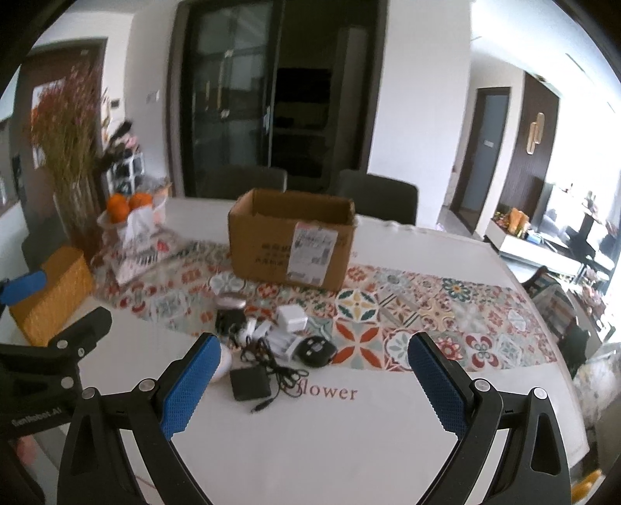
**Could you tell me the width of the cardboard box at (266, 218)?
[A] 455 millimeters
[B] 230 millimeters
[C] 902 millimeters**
B

